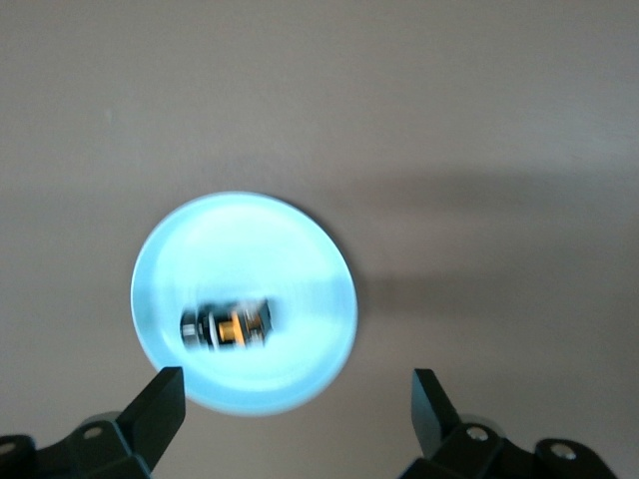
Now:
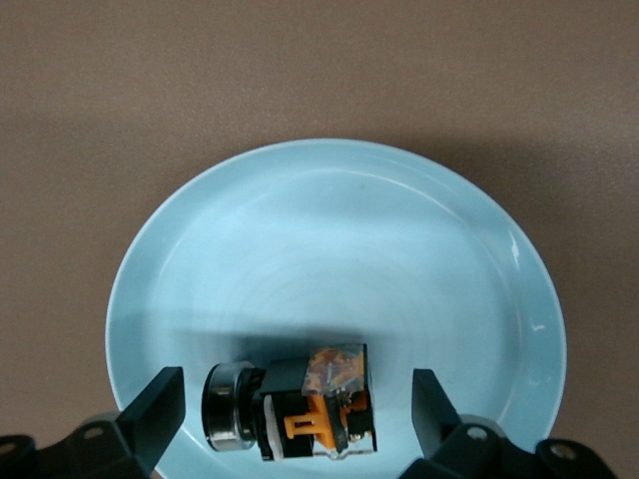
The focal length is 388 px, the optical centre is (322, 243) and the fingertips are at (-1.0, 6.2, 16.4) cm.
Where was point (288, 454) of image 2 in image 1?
[221, 348]
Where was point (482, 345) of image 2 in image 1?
[324, 297]
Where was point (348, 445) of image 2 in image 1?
[250, 343]
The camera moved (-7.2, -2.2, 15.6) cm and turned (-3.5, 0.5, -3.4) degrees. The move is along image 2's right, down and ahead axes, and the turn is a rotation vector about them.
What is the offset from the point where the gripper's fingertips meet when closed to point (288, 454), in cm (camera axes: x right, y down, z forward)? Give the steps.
Match in image 1: (221, 348)
Lens distortion: small
With the camera's turn undone = (221, 348) rotated by (3.5, -0.5, 3.4) degrees = (214, 317)
Disparity in y = 317 - 454 = -137 px
Pixels from centre = 317 - 243 = 74 px
Depth = (focal length × move down - pixels from centre × move ahead) / disparity = (388 × (-2.2) - 74 × 15.6) / (-137) = (-853.6 - 1154.4) / (-137) = -2008 / (-137) = 14.7 cm
Right of the camera = (x - centre x) × depth / focal length = (288 - 322) × 14.7 / 388 = -1.3 cm
Down from the camera = (y - centre y) × depth / focal length = (454 - 243) × 14.7 / 388 = 8.0 cm
From the fingertips = (right, down, depth) - fingertips = (-1.3, 8.0, 14.7) - (-1.0, 6.2, 16.4) = (-0.3, 1.8, -1.7) cm
Is that point where the fingertips would close? maybe
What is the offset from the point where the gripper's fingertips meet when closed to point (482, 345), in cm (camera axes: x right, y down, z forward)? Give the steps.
Match in image 1: (324, 297)
Lens distortion: small
With the camera's turn undone = (324, 297) rotated by (3.5, -0.5, 3.4) degrees = (318, 273)
Disparity in x = 318 - 482 = -164 px
Pixels from centre = 318 - 322 = -4 px
Depth = (focal length × move right - pixels from centre × move ahead) / disparity = (388 × (-7.2) - (-4) × 15.6) / (-164) = (-2793.6 - (-62.4)) / (-164) = -2731.2 / (-164) = 16.7 cm
Right of the camera = (x - centre x) × depth / focal length = (482 - 322) × 16.7 / 388 = 6.9 cm
Down from the camera = (y - centre y) × depth / focal length = (345 - 243) × 16.7 / 388 = 4.4 cm
From the fingertips = (right, down, depth) - fingertips = (6.9, 4.4, 16.7) - (-1.0, 6.2, 16.4) = (7.9, -1.8, 0.3) cm
Is that point where the fingertips would close? no
